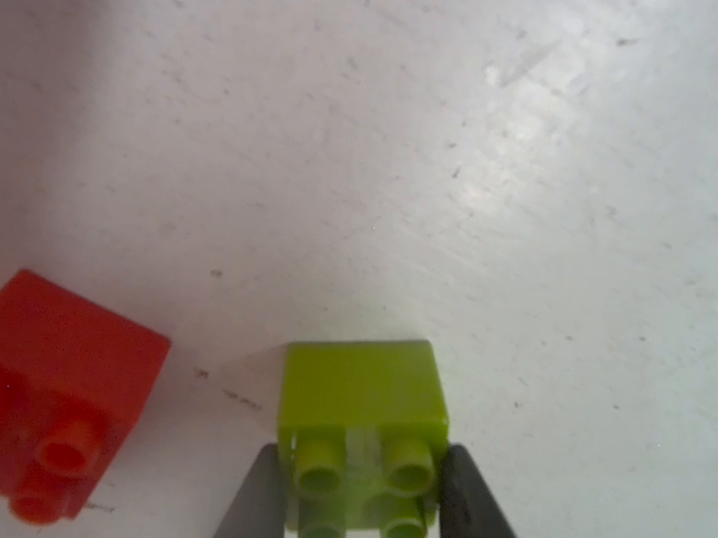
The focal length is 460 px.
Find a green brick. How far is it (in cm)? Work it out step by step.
Location: (364, 421)
Endpoints: (279, 446), (447, 443)
Apparent size = √((447 − 279)² + (446 − 443)²) = 168 px
Physical size ≈ 3.1 cm
Distance from the camera = focal length × physical size ÷ apparent size = 460 × 3.1 ÷ 168 = 8.5 cm
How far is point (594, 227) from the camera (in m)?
0.09
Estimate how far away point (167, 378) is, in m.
0.10
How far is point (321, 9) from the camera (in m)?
0.07
